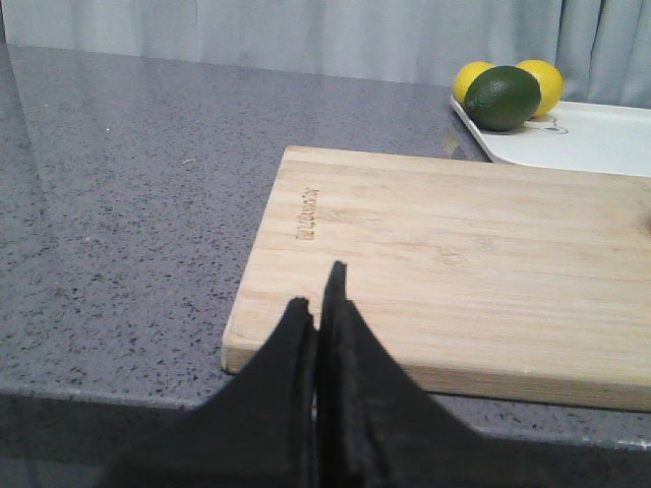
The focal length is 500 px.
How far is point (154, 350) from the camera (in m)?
0.210
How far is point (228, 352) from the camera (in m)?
0.196
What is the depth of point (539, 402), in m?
0.200
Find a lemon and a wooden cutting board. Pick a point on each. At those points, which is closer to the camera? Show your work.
Lemon: at (547, 75), depth: about 56.7 cm
Wooden cutting board: at (500, 277), depth: about 25.2 cm
Compare the depths: 25.2 < 56.7
Closer to the camera: wooden cutting board
